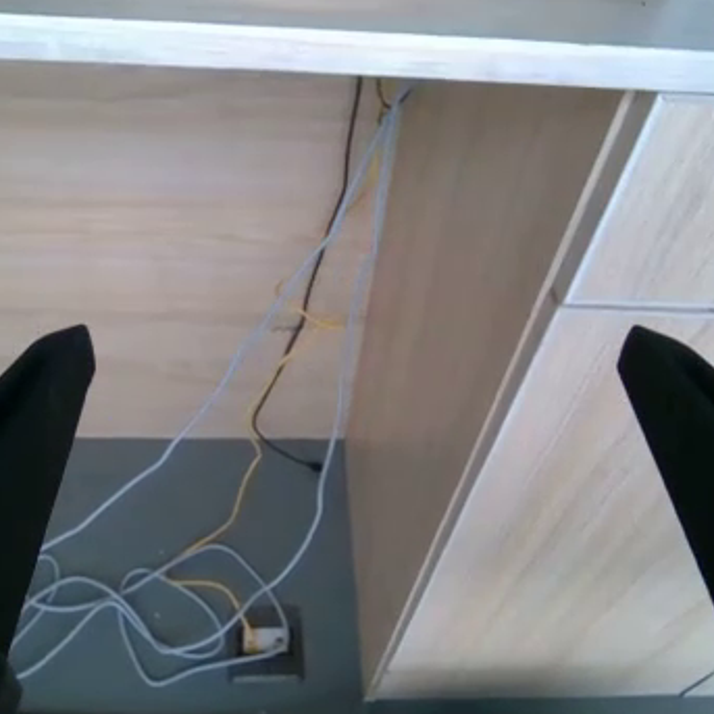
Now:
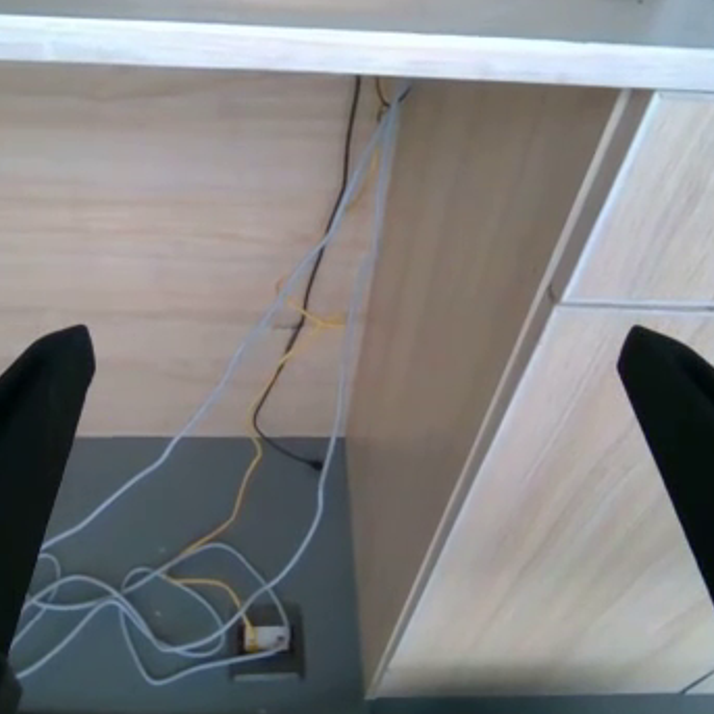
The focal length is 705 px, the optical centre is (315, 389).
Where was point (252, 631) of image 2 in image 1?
[251, 633]
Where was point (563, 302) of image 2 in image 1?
[565, 304]
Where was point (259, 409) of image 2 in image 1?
[258, 410]
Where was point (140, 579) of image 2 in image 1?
[139, 581]
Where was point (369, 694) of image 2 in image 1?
[368, 695]
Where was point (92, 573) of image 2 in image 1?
[91, 574]
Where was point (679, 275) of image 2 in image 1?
[681, 277]
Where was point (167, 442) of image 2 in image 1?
[167, 443]
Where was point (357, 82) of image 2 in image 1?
[358, 83]
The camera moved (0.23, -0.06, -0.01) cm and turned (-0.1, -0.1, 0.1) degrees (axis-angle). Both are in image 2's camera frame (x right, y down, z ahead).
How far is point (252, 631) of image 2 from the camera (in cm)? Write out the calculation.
In image 1: (251, 633)
Lens distortion: small
Corrected for the turn = (251, 633) rotated by (0.1, 0.1, -0.1) degrees = (253, 632)
Parallax in x = 253 - 252 = 1 px, too small to triangulate
Estimated depth: about 112.7 cm
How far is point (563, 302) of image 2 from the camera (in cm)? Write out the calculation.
In image 1: (565, 304)
Lens distortion: small
Corrected for the turn = (565, 304) rotated by (0.1, 0.1, -0.1) degrees = (566, 302)
Parallax in x = 566 - 563 = 3 px, too small to triangulate
Estimated depth: about 42.4 cm
